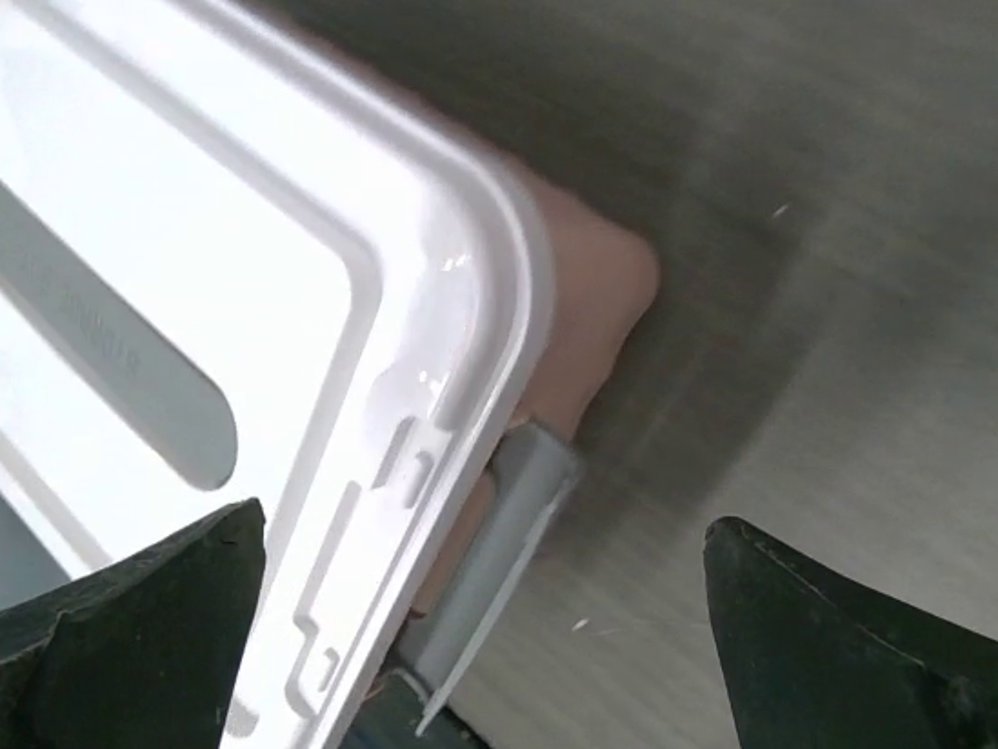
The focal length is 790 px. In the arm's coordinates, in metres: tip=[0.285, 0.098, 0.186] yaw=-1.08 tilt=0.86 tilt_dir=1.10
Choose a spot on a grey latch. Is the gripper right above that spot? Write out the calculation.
Grey latch: at (538, 464)
Going straight down, the gripper lands at: (750, 401)
Offset right in the image ~ -0.024 m
Offset up in the image ~ -0.004 m
Image right, in the arm's axes = (cos(yaw), sin(yaw)) = (cos(-1.08), sin(-1.08)) = (0.471, -0.882)
Image up, in the arm's axes = (-sin(yaw), cos(yaw)) = (0.882, 0.471)
Move = offset right * image right + offset up * image up = -0.024 * (0.471, -0.882) + (-0.004) * (0.882, 0.471) = (-0.015, 0.019) m
Goal = tip + move = (0.285, 0.098) + (-0.015, 0.019) = (0.270, 0.117) m
Length of the move = sqrt((-0.015)**2 + 0.019**2) = 0.024 m
Lined up (within 0.02 m)? 0.024 >= 0.02, so no
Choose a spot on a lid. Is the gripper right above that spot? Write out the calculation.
Lid: at (217, 271)
Going straight down, the gripper lands at: (750, 401)
Offset right in the image ~ -0.101 m
Offset up in the image ~ 0.047 m
Image right, in the arm's axes = (cos(yaw), sin(yaw)) = (cos(-1.08), sin(-1.08)) = (0.471, -0.882)
Image up, in the arm's axes = (-sin(yaw), cos(yaw)) = (0.882, 0.471)
Move = offset right * image right + offset up * image up = -0.101 * (0.471, -0.882) + 0.047 * (0.882, 0.471) = (-0.006, 0.111) m
Goal = tip + move = (0.285, 0.098) + (-0.006, 0.111) = (0.279, 0.209) m
Length of the move = sqrt((-0.006)**2 + 0.111**2) = 0.111 m
Lined up (within 0.02 m)? 0.111 >= 0.02, so no
